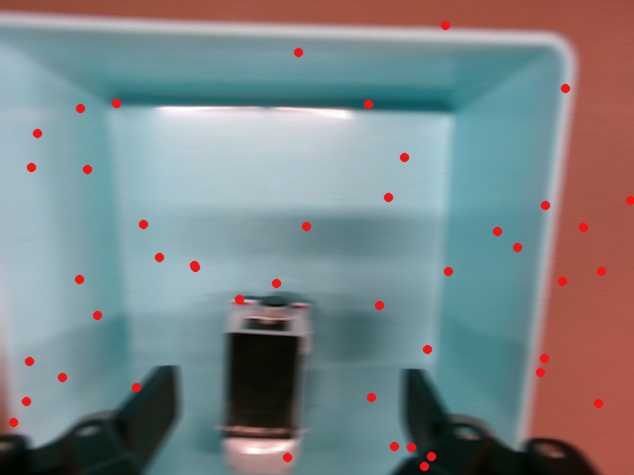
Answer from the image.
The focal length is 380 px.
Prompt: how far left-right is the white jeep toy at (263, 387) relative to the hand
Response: Left 2.1 cm.

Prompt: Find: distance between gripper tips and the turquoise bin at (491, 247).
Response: 12.5 cm.

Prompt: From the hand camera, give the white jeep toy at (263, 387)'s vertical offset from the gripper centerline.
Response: Down 3.3 cm.

